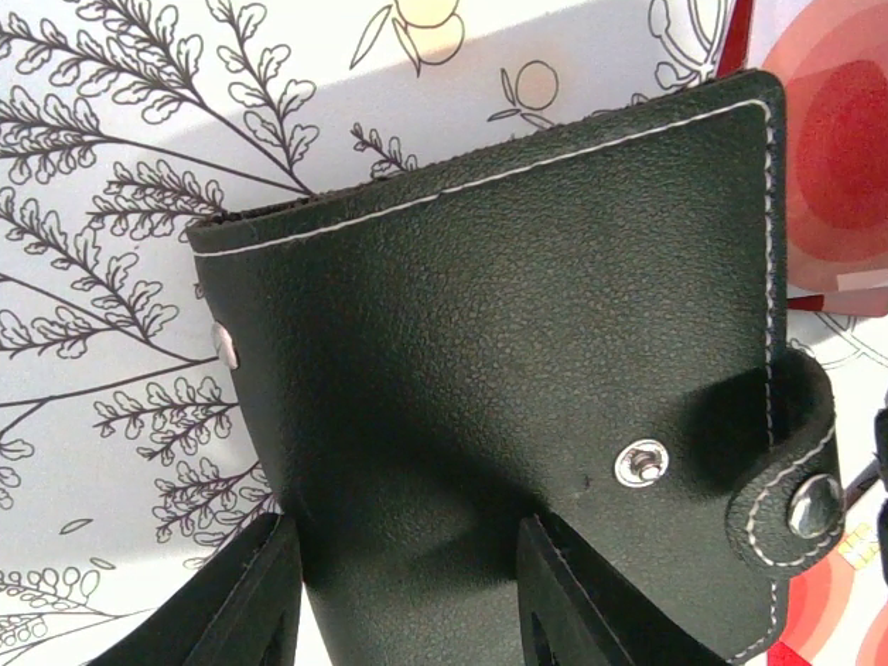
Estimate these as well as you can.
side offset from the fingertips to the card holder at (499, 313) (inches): right: 0.4
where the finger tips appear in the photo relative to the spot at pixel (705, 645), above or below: above
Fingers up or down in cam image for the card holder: up
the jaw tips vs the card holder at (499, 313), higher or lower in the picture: lower
